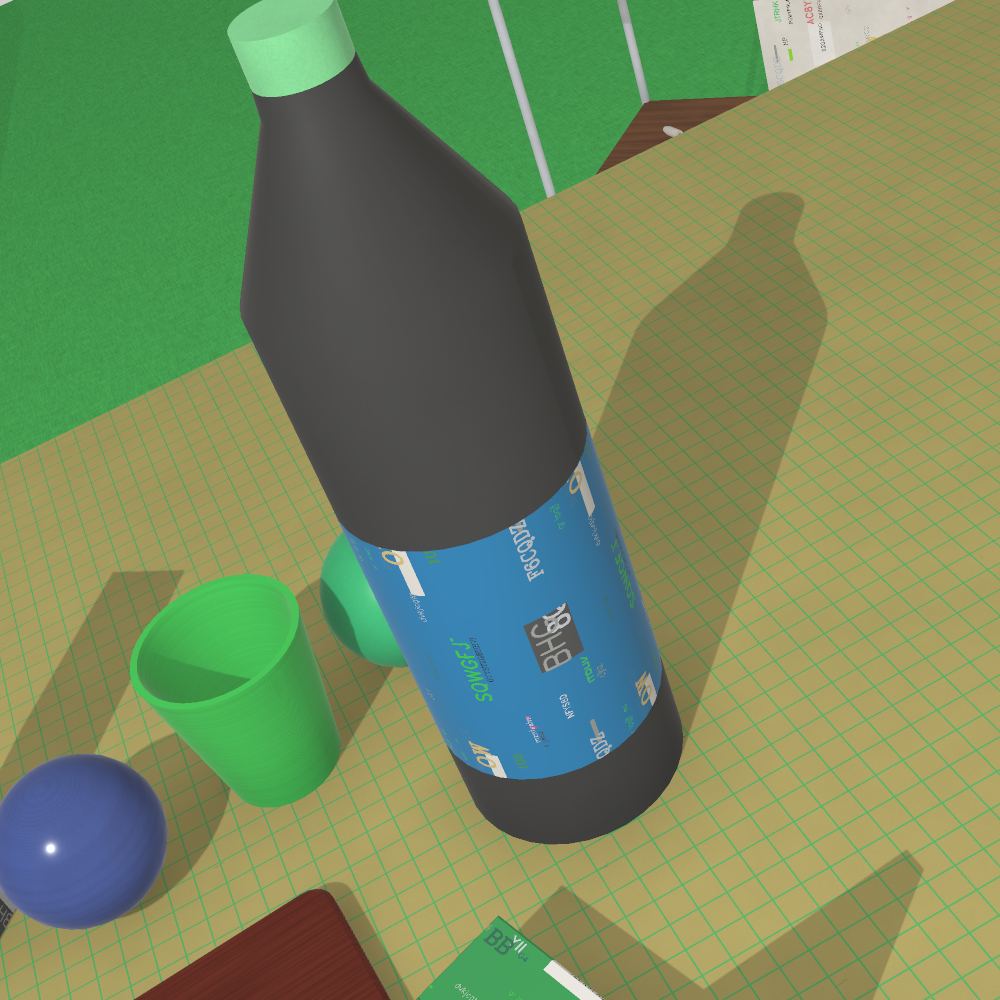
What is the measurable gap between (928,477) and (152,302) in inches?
92.72

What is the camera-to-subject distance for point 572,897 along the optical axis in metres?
0.533

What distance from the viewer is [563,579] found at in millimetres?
474

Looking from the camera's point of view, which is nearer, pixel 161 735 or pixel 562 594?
pixel 562 594

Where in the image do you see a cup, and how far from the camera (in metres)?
(257, 720), 0.563 metres

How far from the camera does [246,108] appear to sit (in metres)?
3.372

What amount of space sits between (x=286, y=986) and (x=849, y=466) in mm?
327

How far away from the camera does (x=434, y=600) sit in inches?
18.51

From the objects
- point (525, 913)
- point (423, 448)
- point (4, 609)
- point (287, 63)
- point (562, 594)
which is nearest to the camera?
point (287, 63)

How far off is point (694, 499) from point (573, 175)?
2125mm

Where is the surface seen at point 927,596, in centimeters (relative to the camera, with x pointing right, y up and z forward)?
(17.1, -3.8, 59.0)

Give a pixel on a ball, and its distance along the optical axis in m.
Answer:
(80,841), 0.544 m

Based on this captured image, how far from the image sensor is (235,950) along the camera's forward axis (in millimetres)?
542

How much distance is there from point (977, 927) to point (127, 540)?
47.0cm

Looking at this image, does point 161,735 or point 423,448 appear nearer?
point 423,448

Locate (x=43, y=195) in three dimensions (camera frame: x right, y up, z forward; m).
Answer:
(-1.028, 0.686, 3.331)

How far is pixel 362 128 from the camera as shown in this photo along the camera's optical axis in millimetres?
395

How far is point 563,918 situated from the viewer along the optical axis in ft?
1.730

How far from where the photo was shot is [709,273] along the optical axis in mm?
803
